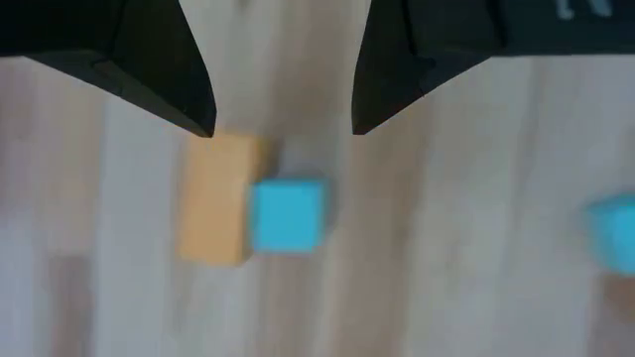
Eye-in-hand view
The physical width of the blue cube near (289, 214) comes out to 3 centimetres.
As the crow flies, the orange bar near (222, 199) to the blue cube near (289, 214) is 3 centimetres.
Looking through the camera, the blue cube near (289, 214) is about 14 centimetres away.
